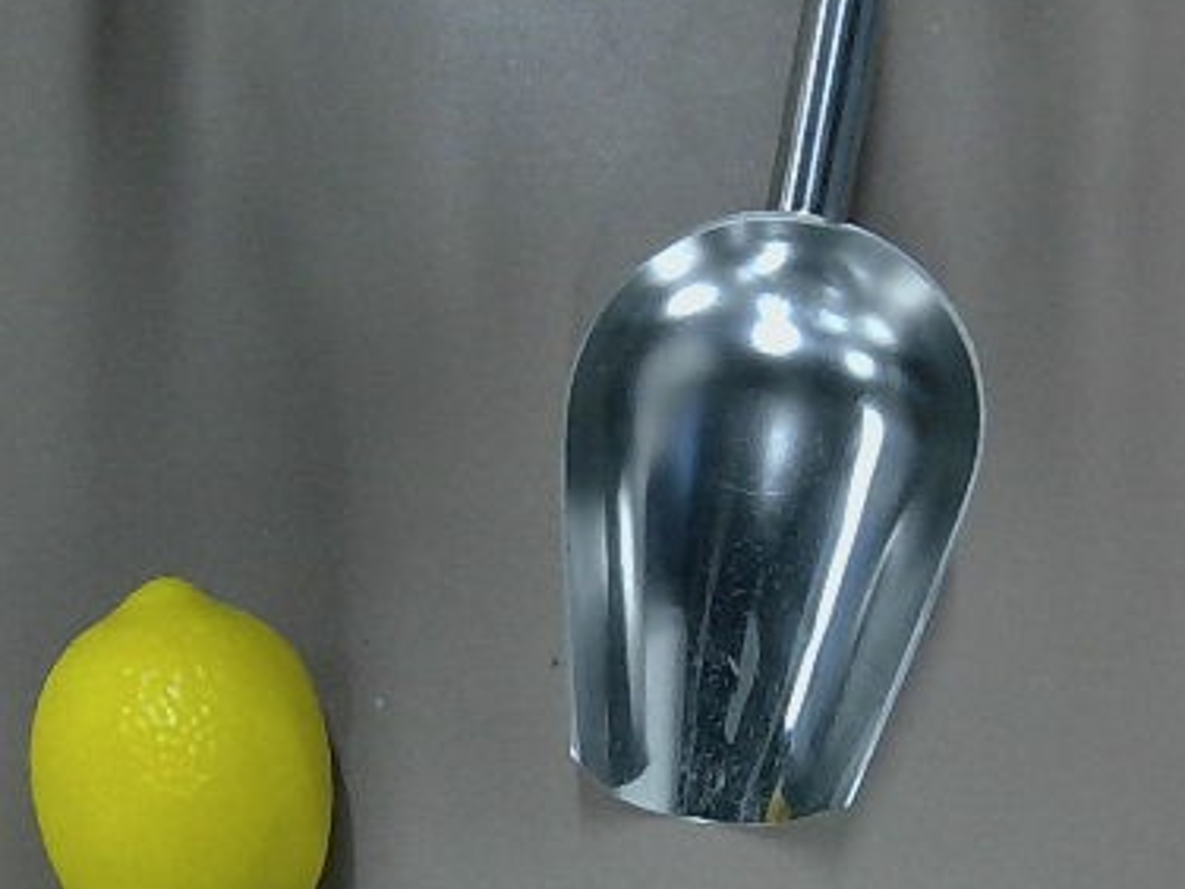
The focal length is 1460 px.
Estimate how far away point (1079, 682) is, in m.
0.382
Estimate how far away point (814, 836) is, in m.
0.380
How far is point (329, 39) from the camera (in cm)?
37.6
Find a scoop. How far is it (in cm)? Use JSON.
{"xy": [776, 395], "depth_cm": 34.0}
